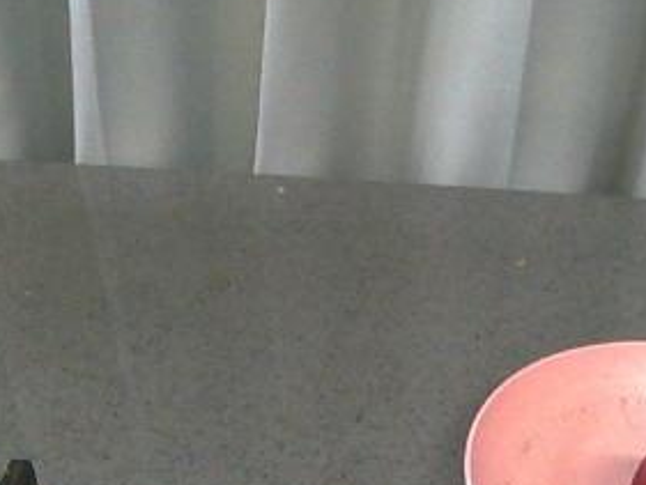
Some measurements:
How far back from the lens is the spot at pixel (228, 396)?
Looks like 49.9 cm.

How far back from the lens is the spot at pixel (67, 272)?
Looks like 62.1 cm.

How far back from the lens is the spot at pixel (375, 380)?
Looks like 51.2 cm.

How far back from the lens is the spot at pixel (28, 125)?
Looks like 77.7 cm.

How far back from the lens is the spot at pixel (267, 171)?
Looks like 75.6 cm.

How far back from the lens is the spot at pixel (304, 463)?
Looks like 45.1 cm.

